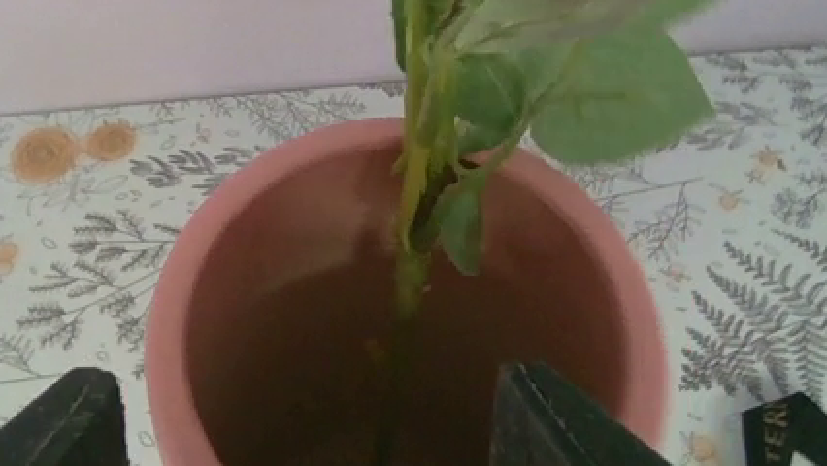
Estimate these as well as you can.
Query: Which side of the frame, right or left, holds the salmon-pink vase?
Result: Left.
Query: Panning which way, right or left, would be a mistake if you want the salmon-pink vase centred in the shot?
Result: Right.
